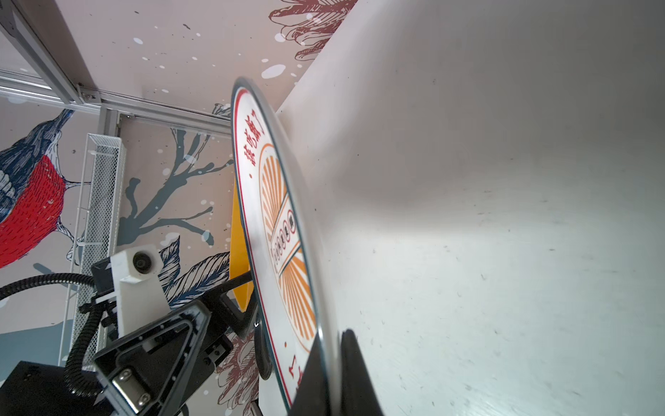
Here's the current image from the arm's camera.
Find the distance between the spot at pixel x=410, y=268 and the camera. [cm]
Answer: Approx. 23.0 cm.
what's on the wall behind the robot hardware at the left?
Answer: There's a painted mural with plant and feather-like shapes on the wall.
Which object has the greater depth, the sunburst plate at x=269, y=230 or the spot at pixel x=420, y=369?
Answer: The spot at pixel x=420, y=369.
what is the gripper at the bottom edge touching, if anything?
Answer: the rim of a plate
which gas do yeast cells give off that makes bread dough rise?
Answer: carbon dioxide
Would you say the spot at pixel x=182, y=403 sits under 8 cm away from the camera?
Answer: No.
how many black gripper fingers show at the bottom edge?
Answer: Two black fingers are visible there.
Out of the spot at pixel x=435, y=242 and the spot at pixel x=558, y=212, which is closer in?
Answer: The spot at pixel x=558, y=212.
